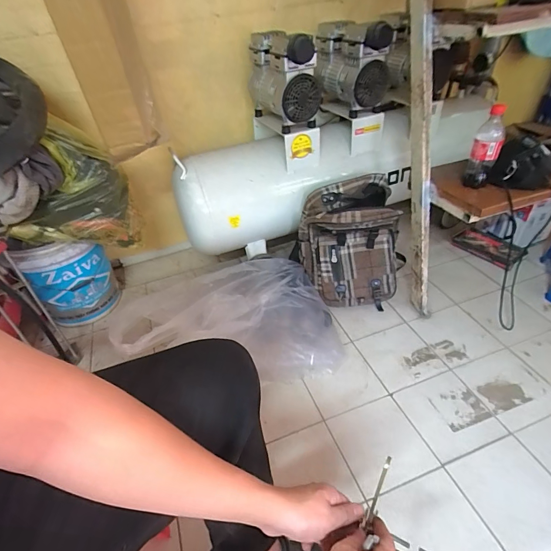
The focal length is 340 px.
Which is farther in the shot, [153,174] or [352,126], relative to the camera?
[153,174]

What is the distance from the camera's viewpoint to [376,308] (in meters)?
1.133

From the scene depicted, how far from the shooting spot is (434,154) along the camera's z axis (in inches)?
50.27

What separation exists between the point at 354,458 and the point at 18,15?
136.8cm

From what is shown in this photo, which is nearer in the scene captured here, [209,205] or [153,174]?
[209,205]

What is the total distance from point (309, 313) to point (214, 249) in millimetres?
424

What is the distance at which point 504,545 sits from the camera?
637mm

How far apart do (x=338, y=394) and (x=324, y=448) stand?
145 millimetres

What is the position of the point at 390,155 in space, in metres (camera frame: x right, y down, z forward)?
(0.387, -0.401, 1.167)

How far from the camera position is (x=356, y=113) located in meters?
1.060

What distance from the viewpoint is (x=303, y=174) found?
1.138m

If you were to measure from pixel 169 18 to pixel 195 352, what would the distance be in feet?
3.347

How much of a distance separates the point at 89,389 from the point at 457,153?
1365mm

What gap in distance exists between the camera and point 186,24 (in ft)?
3.249

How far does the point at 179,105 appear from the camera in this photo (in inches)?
46.40

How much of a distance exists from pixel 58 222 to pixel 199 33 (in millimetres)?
679

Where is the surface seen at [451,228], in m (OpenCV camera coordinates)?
(0.712, -0.190, 1.401)

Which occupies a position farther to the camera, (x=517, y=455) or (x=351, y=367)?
(x=351, y=367)

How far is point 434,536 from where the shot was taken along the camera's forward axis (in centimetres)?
66.1

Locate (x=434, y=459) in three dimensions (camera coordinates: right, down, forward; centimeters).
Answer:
(36.3, 42.0, 76.7)

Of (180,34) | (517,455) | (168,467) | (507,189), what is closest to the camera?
(168,467)

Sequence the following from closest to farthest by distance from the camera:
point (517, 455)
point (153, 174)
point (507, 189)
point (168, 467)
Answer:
1. point (168, 467)
2. point (517, 455)
3. point (507, 189)
4. point (153, 174)

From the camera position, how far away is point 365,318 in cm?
110.3
